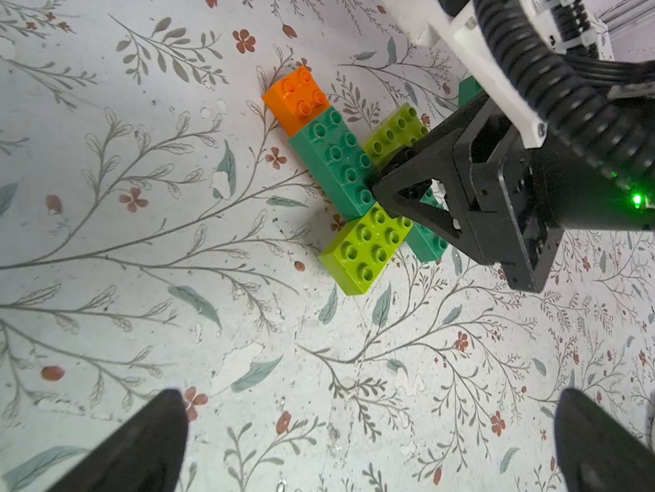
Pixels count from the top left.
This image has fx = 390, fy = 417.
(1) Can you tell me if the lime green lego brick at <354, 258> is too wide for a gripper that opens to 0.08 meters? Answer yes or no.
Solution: no
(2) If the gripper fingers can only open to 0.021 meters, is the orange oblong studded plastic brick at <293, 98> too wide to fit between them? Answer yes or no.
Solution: yes
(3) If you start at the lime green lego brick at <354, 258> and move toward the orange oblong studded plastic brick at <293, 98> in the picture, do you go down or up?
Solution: up
